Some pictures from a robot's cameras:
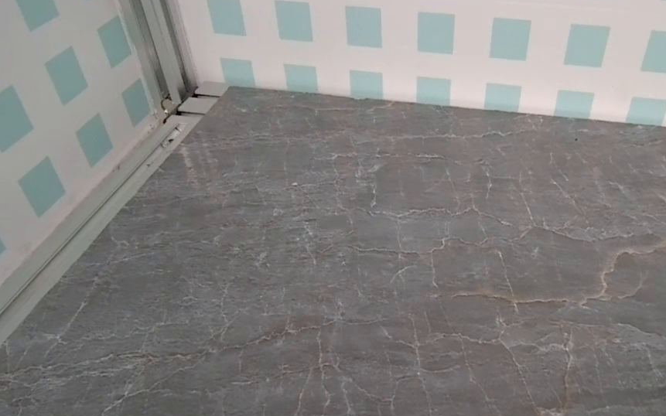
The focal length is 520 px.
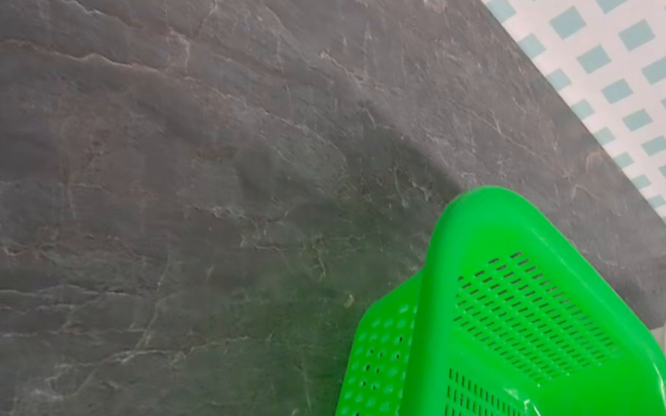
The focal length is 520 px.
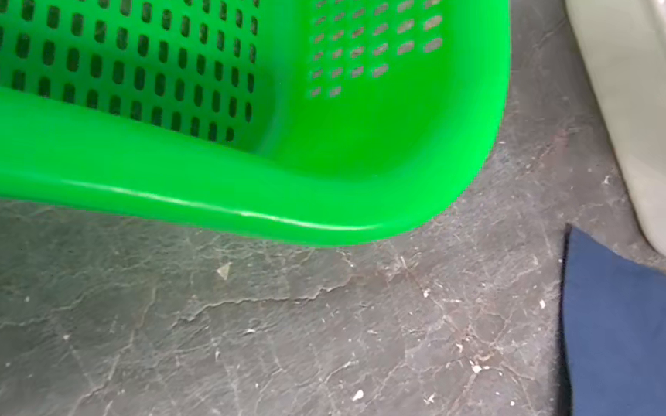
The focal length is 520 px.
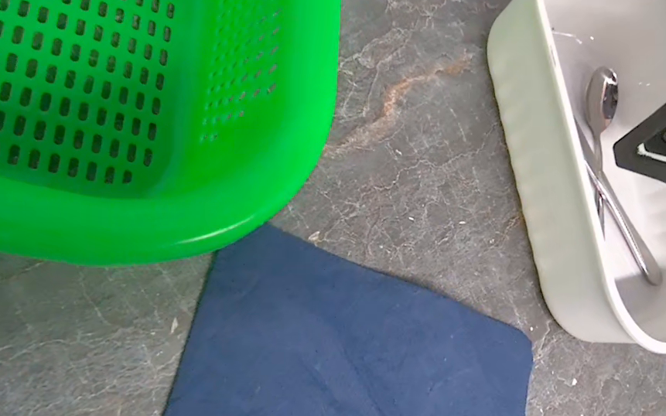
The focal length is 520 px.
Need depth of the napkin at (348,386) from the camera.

25.5 centimeters

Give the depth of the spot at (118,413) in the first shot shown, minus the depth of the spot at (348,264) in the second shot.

-6.1 centimeters

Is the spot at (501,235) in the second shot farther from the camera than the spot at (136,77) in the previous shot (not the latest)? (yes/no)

yes

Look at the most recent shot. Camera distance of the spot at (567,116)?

27.6 centimeters

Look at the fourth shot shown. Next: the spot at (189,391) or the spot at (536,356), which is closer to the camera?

the spot at (189,391)

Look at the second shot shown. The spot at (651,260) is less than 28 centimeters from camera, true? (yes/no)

no

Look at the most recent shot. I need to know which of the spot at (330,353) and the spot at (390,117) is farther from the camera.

the spot at (390,117)

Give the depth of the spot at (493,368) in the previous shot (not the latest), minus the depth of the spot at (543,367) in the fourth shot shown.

-4.7 centimeters

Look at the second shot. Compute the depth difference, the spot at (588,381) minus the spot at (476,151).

-9.3 centimeters

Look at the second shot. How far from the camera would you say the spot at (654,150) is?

65.9 centimeters

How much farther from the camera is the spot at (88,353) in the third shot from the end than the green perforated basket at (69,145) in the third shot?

10.7 centimeters

